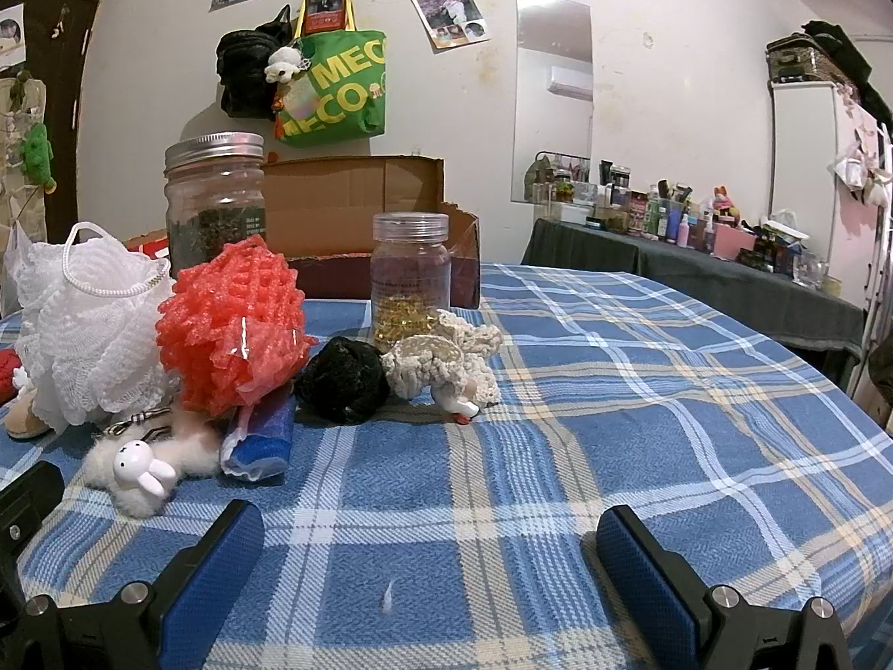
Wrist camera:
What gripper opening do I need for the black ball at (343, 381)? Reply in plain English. It's about 37 millimetres across.
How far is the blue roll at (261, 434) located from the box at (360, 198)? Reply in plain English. About 461 millimetres, straight-line.
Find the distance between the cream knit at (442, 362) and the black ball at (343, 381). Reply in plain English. About 38 millimetres.
